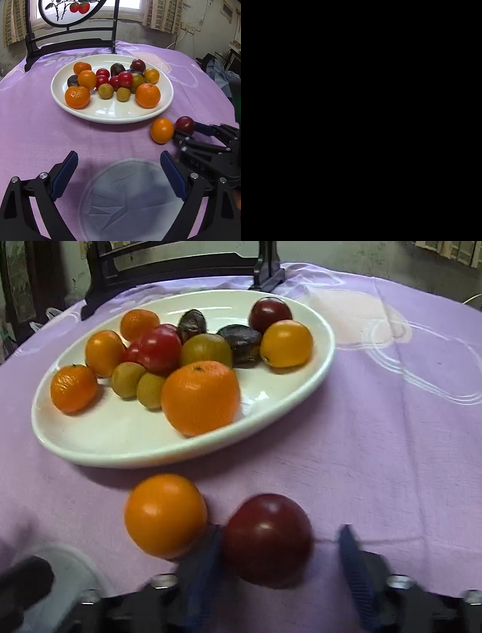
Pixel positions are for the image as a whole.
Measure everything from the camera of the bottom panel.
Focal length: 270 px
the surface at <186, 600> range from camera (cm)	6.9
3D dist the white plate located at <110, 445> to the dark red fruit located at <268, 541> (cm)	12.6
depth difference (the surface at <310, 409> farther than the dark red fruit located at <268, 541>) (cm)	8.5
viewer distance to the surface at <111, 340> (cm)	18.5
